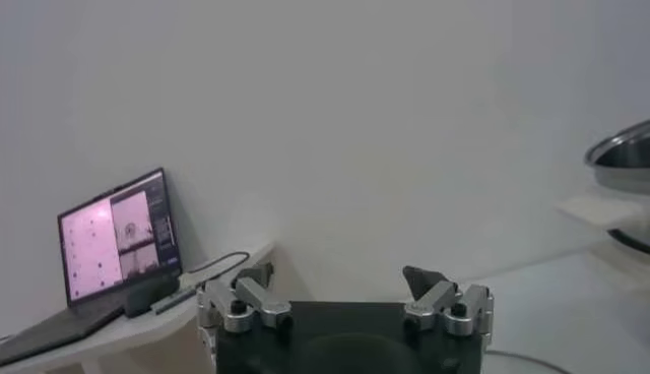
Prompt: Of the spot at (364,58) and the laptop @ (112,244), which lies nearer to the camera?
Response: The spot at (364,58).

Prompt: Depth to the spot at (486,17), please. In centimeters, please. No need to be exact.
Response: 55 cm.

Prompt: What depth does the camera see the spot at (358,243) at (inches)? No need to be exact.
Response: 26 in.

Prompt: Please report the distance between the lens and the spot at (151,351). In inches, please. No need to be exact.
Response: 31 in.

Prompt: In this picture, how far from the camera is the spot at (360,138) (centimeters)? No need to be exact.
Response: 63 cm.

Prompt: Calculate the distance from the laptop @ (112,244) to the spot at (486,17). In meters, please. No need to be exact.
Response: 0.87 m.

